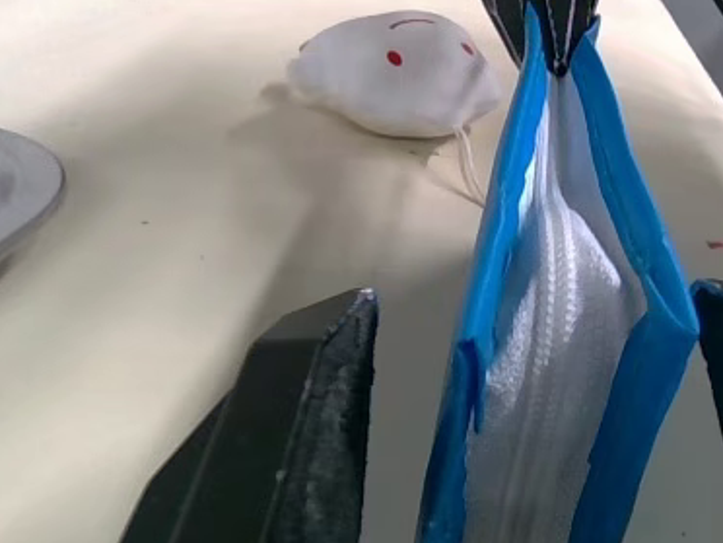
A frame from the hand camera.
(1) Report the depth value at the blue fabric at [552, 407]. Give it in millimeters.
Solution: Approx. 93 mm.
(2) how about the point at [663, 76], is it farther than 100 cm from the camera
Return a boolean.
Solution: False
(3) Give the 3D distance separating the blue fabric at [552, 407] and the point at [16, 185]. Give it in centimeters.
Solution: Approx. 18.9 cm.
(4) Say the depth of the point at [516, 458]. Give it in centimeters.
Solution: Approx. 9.3 cm.
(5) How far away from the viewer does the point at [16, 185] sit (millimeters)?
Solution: Approx. 231 mm.
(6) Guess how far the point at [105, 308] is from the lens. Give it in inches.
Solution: Approx. 8.4 in.
